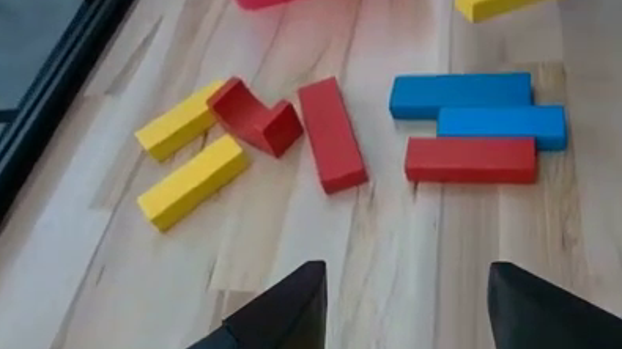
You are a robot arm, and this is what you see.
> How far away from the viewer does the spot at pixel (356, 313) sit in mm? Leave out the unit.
273
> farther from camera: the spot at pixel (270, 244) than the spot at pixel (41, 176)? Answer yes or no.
No.
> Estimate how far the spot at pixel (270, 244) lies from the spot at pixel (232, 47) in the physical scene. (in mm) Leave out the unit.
206
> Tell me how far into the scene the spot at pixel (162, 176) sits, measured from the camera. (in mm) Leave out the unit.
381
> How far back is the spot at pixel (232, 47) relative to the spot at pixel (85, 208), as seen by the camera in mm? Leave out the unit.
65
